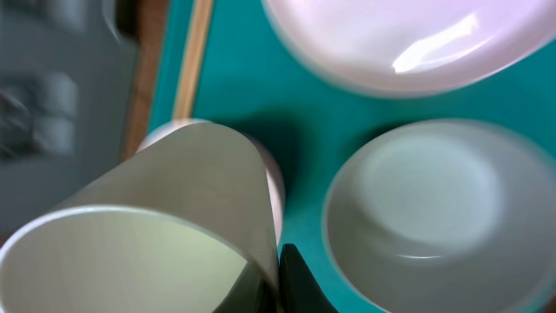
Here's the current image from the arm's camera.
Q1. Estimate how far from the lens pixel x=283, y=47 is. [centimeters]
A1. 19.2

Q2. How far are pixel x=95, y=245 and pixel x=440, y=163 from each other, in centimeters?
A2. 18.5

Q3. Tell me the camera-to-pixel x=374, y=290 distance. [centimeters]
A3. 16.7

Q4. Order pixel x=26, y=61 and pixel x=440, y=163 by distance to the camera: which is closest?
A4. pixel x=440, y=163

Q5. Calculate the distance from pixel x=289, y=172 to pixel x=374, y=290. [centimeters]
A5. 9.5

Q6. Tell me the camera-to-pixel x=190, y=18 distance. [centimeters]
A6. 20.3

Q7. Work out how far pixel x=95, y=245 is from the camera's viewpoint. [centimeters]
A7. 9.8

